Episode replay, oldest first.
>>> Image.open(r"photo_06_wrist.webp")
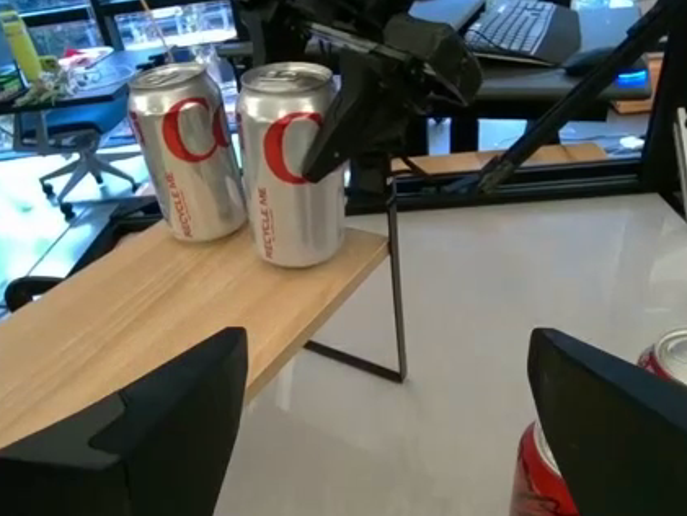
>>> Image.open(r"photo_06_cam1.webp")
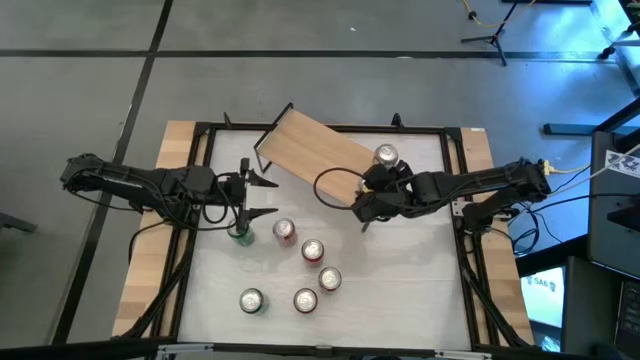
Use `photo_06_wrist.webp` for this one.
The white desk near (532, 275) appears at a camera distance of 22.7 inches.
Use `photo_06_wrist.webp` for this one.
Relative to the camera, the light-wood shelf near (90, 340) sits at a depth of 12.6 inches.
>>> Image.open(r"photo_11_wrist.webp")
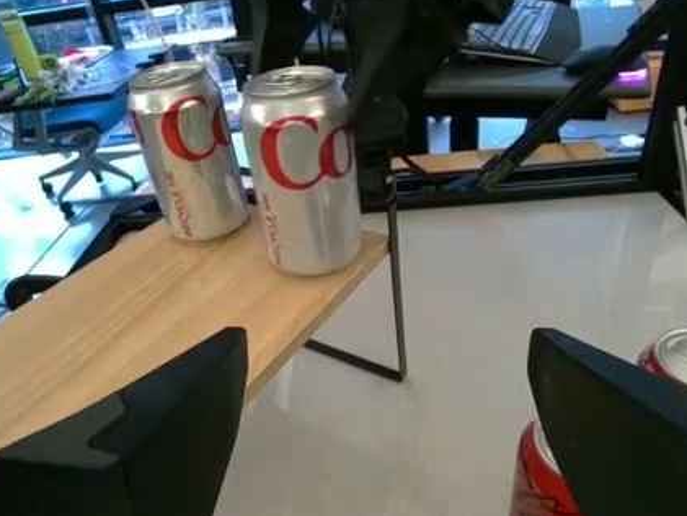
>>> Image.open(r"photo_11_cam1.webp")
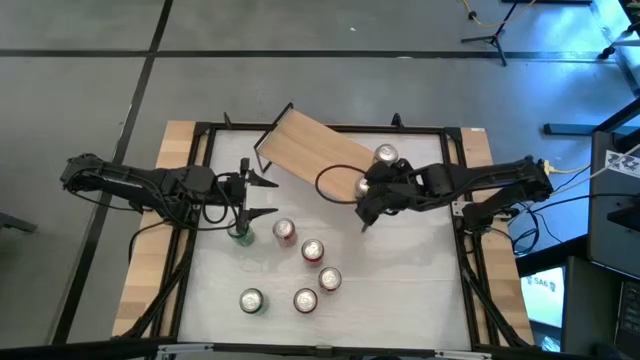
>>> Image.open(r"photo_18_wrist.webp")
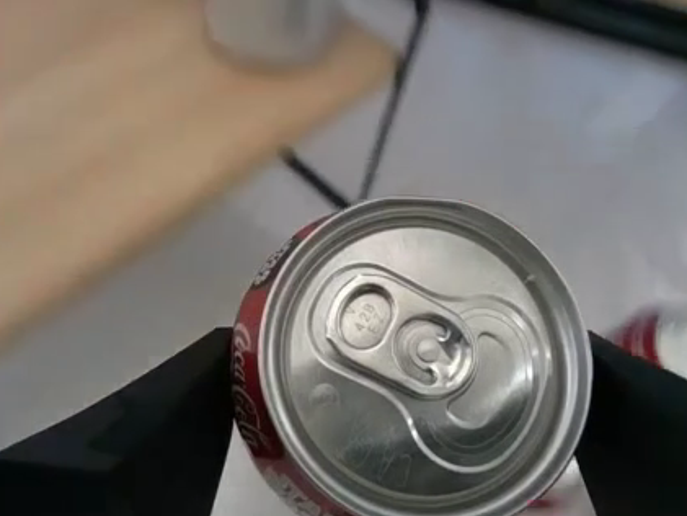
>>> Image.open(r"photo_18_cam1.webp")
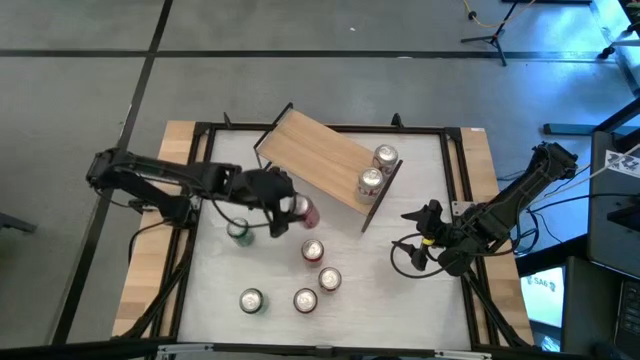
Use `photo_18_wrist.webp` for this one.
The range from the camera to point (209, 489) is 3.7 inches.
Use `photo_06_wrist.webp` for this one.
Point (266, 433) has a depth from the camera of 17.1 inches.
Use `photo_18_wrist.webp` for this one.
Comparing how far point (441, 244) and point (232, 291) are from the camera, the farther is point (232, 291).
